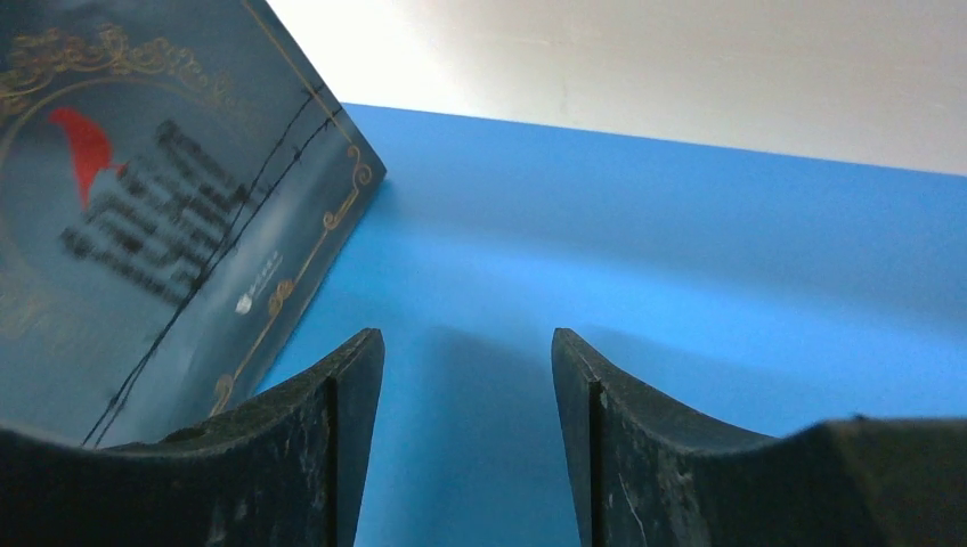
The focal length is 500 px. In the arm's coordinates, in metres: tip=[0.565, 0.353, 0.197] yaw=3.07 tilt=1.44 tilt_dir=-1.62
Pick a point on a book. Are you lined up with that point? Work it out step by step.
Book: at (193, 171)
Spot straight below the gripper: (477, 368)
Offset right in the image ~ -0.072 m
Offset up in the image ~ 0.038 m
Image right, in the arm's axes = (cos(yaw), sin(yaw)) = (cos(3.07), sin(3.07)) = (-0.997, 0.072)
Image up, in the arm's axes = (-sin(yaw), cos(yaw)) = (-0.072, -0.997)
Move = offset right * image right + offset up * image up = -0.072 * (-0.997, 0.072) + 0.038 * (-0.072, -0.997) = (0.069, -0.043) m
New position = tip + move = (0.565, 0.353) + (0.069, -0.043) = (0.634, 0.310) m
Distance to move = sqrt(0.069**2 + (-0.043)**2) = 0.081 m
Lined up (within 0.02 m)? 0.081 >= 0.02, so no
